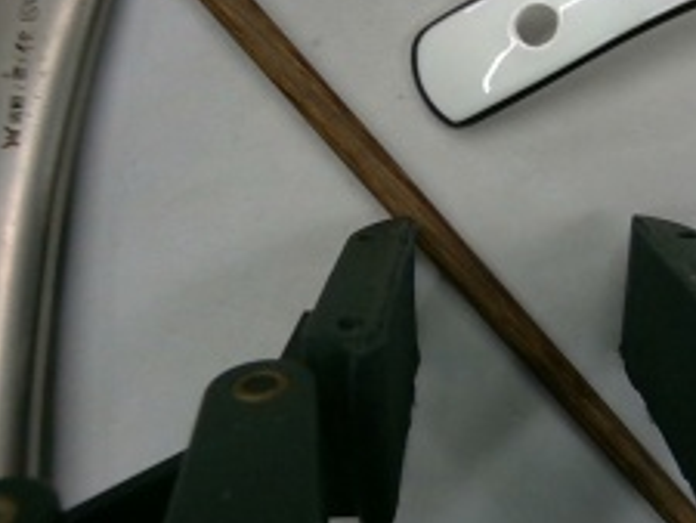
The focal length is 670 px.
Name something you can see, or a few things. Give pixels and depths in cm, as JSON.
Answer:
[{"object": "wooden chopstick", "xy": [326, 119], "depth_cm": 11.2}]

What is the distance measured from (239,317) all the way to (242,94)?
0.037 meters

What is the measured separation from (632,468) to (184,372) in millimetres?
75

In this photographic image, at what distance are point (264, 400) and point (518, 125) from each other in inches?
2.54

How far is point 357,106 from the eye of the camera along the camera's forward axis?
111 millimetres

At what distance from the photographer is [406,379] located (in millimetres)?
86

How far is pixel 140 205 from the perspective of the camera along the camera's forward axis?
0.117 metres

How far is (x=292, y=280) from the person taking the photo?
11.4cm

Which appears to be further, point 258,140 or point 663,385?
point 258,140

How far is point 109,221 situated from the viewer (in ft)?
0.387

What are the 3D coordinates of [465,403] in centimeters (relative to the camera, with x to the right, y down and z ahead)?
(1.9, 2.3, 11.0)

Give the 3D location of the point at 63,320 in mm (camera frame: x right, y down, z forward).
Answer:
(-45, 9, 119)

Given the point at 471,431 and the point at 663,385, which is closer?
the point at 663,385

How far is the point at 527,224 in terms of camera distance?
0.108 m

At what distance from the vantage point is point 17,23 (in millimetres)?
114

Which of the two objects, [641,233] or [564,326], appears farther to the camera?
[564,326]

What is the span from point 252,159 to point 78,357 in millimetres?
43

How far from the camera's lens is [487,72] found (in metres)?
0.101
